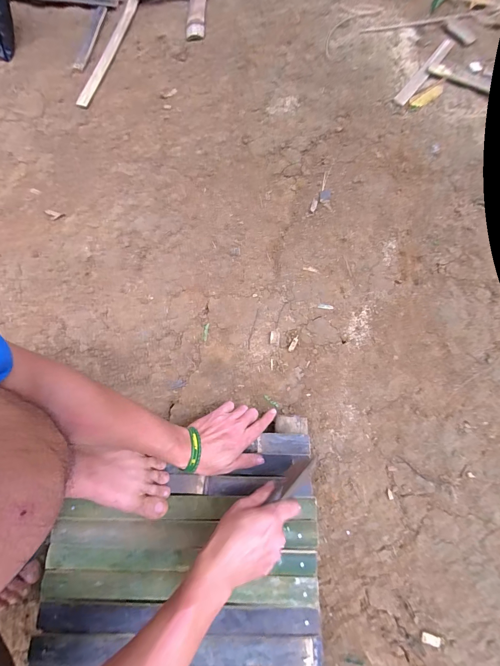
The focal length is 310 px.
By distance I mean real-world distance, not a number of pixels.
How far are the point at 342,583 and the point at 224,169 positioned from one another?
86.7cm

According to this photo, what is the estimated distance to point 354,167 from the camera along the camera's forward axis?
69.6 cm

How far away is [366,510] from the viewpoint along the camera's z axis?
558 millimetres

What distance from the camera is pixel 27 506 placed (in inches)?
5.59

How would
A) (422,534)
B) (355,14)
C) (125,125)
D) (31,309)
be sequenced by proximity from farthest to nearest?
1. (355,14)
2. (125,125)
3. (31,309)
4. (422,534)

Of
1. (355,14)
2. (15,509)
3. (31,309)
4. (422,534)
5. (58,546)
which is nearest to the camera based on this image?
(15,509)

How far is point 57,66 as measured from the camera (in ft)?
2.686

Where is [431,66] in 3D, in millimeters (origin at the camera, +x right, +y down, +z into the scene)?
(466, -683, 789)

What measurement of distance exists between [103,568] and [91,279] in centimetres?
51.9

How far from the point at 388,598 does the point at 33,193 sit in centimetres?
112.3

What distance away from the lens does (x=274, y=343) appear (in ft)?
2.040

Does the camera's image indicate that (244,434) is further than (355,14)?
No

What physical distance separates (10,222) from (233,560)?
0.836 metres

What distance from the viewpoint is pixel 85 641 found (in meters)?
0.432

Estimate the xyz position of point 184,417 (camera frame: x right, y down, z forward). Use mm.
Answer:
(-127, 163, 594)

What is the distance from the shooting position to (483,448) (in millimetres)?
577

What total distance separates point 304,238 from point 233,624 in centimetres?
68.2

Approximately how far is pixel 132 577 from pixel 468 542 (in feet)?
1.859

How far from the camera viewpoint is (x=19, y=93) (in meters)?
0.795

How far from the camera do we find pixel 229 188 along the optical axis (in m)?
0.709

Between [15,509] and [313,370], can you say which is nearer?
[15,509]

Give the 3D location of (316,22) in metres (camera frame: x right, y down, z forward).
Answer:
(0.184, -0.867, 0.858)

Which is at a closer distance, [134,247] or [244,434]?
[244,434]
